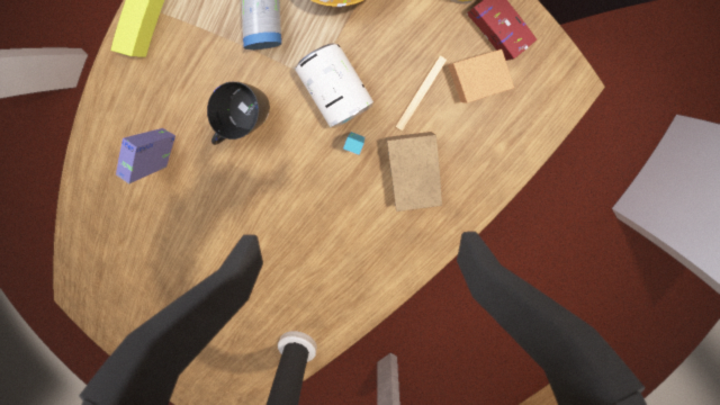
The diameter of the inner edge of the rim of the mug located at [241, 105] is 86 millimetres.
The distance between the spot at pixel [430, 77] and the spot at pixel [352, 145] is 168 millimetres.
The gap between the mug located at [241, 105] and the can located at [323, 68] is 65 millimetres.
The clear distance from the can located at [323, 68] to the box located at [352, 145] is 19 millimetres.
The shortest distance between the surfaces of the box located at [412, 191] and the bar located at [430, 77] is 8 millimetres.
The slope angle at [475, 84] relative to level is 0 deg.
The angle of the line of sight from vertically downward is 20 deg.
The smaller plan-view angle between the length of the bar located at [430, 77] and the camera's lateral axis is 60 deg.
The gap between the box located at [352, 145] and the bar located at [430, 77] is 52 millimetres.
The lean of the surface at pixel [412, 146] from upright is 90 deg.
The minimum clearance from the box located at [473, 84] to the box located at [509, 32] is 7 millimetres.
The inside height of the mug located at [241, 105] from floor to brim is 66 millimetres.
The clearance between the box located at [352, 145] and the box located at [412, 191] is 33 millimetres.
